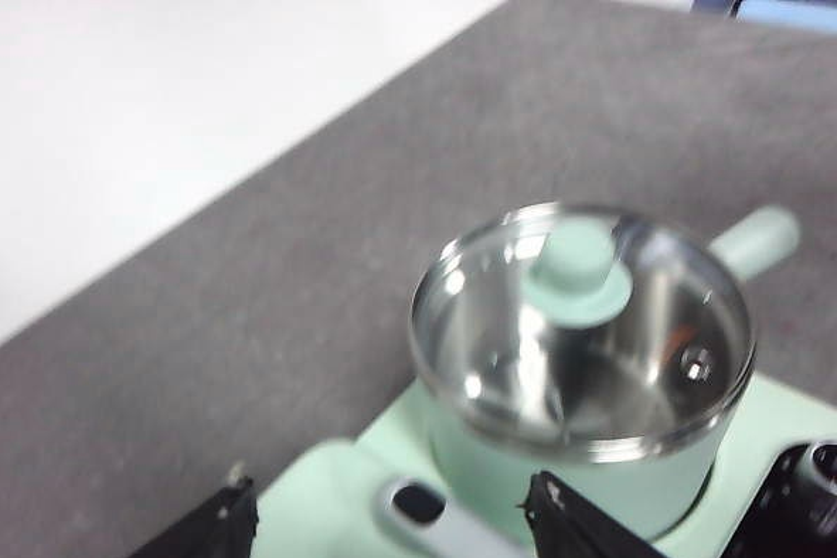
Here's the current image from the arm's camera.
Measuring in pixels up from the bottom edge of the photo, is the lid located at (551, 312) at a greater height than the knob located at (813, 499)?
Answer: yes
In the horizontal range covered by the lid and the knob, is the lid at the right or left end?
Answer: left
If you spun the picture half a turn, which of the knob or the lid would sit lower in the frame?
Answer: the lid
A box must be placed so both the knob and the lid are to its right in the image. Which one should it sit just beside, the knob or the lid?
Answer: the lid
